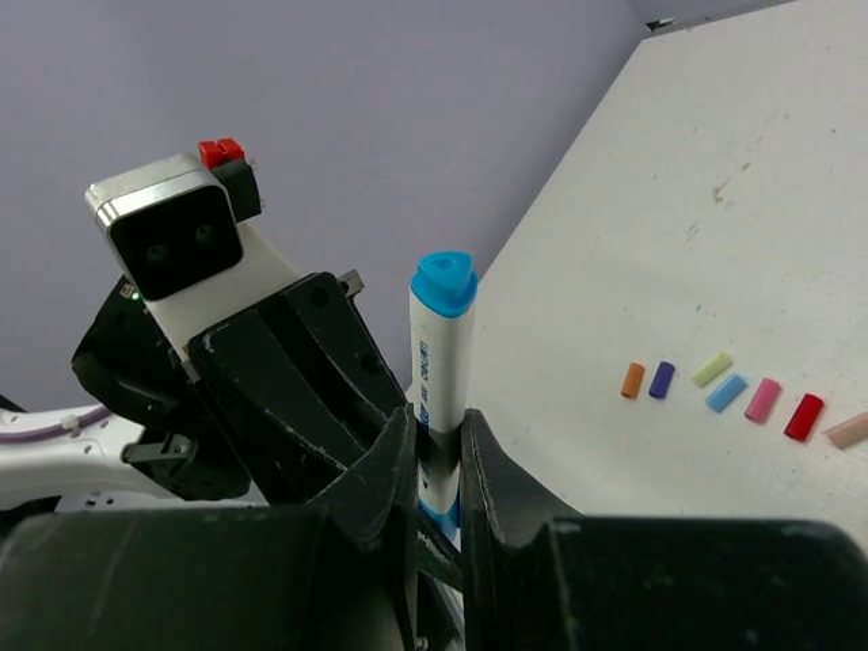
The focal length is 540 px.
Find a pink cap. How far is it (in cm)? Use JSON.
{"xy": [761, 406], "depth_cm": 37.3}
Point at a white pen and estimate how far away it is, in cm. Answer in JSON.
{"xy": [444, 284], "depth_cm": 9.7}
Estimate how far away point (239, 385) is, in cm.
18.6
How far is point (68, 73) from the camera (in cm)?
57.0
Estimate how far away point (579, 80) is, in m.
0.789
